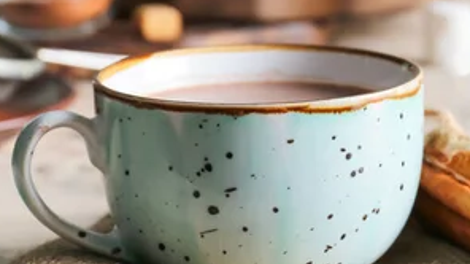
### What's the distance to the hot chocolate drink from the camera position (centimetres)? Answer in JSON.
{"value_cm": 58.8}

### What's the depth to the ceramic mug near (x=245, y=166) (centimetres)? Answer in JSON.
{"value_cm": 52.6}

